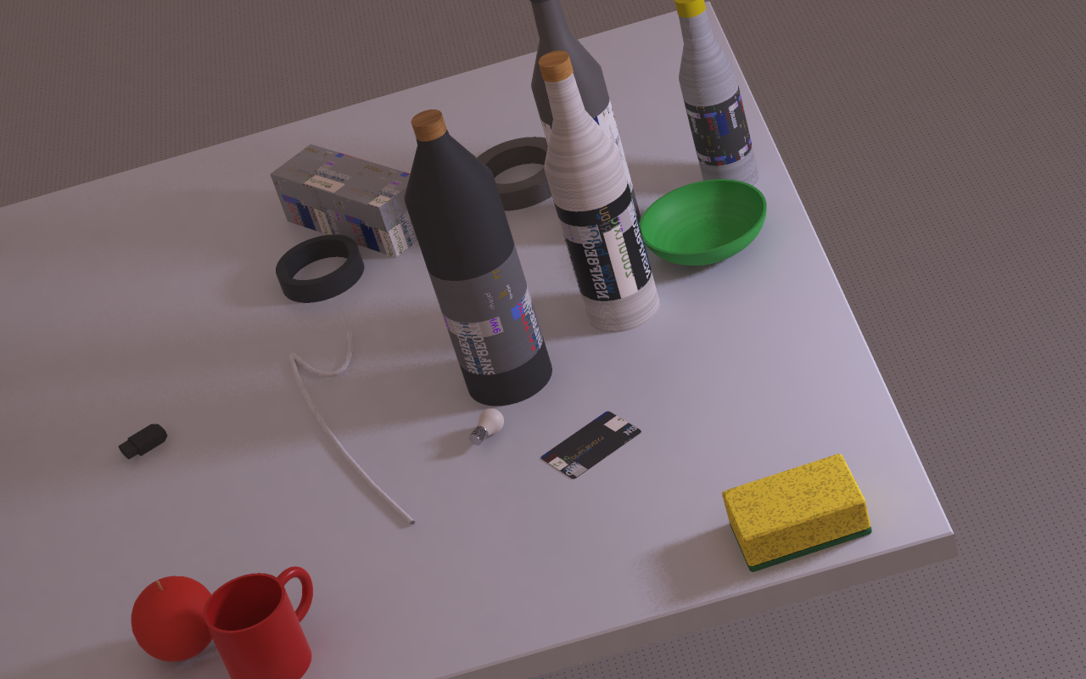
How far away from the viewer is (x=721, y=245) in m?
2.39

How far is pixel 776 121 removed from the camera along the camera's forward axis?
4.28 metres

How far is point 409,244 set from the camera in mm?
2549

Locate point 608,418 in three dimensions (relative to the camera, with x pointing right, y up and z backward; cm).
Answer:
(6.4, -7.6, -221.1)

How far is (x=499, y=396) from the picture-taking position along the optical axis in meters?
2.26

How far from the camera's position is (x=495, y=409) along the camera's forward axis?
2.23 metres

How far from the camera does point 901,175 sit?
4035 millimetres

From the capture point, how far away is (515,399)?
2.27 metres

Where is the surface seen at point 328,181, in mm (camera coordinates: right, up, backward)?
(-241, 178, -2575)

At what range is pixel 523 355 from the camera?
7.362ft

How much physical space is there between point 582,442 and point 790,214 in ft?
1.29

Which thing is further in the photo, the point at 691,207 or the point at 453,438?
the point at 691,207

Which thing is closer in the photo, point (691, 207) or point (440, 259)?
point (440, 259)

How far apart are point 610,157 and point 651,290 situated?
0.17 metres

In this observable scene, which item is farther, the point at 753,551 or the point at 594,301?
the point at 594,301

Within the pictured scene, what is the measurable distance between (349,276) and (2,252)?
1.688 ft

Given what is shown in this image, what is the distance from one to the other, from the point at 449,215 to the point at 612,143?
200 mm
